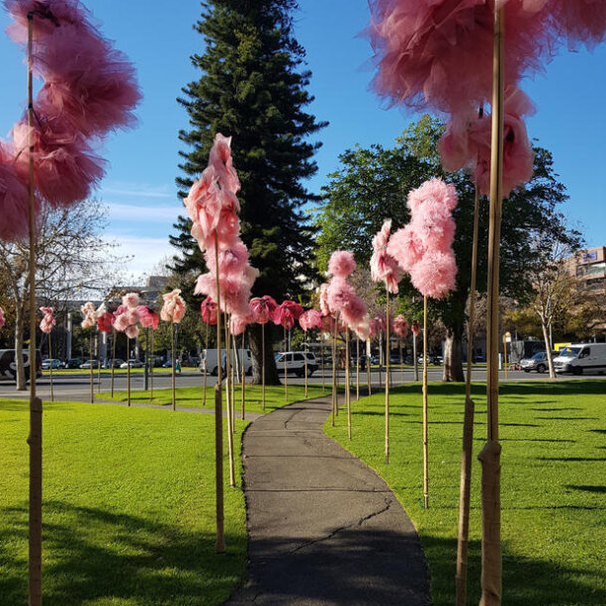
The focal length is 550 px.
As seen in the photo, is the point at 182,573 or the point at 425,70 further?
the point at 182,573

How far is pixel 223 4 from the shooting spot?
23.1 meters

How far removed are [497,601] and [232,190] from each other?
344 cm

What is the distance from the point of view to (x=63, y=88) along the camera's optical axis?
8.70ft

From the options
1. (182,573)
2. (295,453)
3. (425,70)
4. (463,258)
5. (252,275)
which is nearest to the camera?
(425,70)

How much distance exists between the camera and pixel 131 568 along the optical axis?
3915mm

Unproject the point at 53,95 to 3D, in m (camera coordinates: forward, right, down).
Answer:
(2.69, -1.21, -1.01)

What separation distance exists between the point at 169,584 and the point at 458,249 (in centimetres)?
1989

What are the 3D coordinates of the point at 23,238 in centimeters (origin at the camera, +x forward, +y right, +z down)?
(277, -140, -32)

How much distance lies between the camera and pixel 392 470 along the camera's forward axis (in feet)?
22.8

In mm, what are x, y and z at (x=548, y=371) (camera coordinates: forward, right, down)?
(39586, 17667, 4915)

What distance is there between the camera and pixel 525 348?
2263 inches

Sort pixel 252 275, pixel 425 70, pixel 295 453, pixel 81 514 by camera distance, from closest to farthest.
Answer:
pixel 425 70 → pixel 81 514 → pixel 252 275 → pixel 295 453

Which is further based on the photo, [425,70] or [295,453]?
[295,453]

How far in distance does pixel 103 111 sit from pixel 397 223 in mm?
19845

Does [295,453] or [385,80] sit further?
[295,453]

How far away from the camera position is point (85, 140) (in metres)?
2.82

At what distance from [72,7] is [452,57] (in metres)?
1.84

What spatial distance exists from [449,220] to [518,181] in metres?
1.97

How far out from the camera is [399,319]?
20.7 meters

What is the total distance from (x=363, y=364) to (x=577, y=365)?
20.9m

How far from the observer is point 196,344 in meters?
55.6

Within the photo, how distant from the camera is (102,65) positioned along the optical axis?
2.68 m
